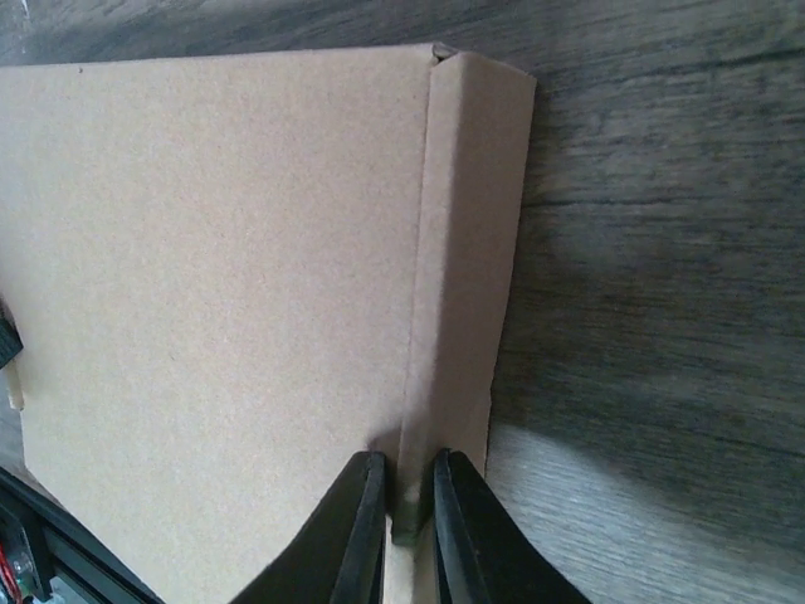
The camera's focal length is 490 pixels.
* **the paper box near (258, 246) vertical displacement from gripper boresight, wrist camera:** 1.6 inches up
* **TCP to the paper box near (258, 246) along tool axis:** 0.7 inches
* **the paper box near (258, 246) offset left or right of the jaws:** 1.1 inches to the left
